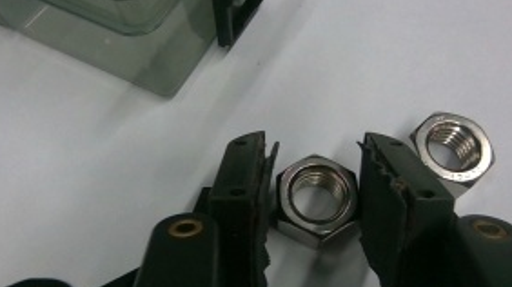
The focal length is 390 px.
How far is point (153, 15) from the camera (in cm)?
9.3
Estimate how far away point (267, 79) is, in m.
0.127
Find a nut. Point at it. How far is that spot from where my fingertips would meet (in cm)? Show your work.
Where the fingertips would meet: at (313, 175), depth ≈ 11.2 cm
Nut: at (318, 173), depth ≈ 9.8 cm
Forward = object depth - fingertip depth = 9.8 - 11.2 = -1.4 cm
Right of the fingertips ≈ 0.0 cm
Down from the fingertips ≈ -0.1 cm
Distance = sqrt(forward^2 + right^2 + down^2) = sqrt((-1.4)^2 + 0.0^2 + (-0.1)^2) = 1.4 cm
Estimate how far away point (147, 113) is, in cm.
12.1
